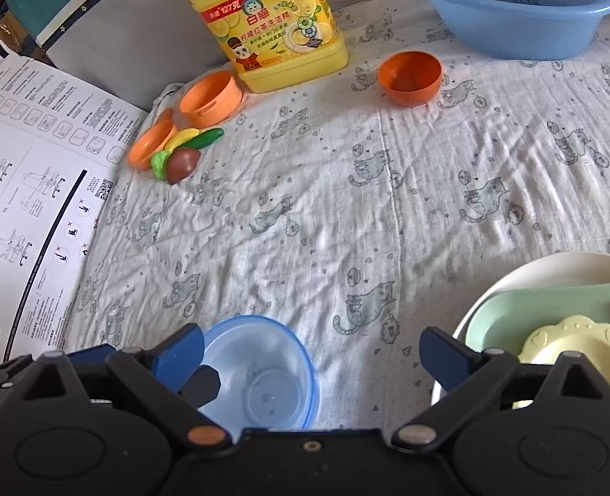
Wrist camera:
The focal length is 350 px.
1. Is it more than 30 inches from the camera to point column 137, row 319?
no
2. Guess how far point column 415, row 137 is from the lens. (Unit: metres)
Point column 415, row 137 sits about 0.313 metres away.
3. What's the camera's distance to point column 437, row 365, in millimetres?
Close to 112 millimetres.
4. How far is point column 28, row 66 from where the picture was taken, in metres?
It's about 0.548 metres away.
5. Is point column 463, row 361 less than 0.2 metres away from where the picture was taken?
yes
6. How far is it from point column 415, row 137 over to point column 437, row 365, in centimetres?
Around 25.3 centimetres.
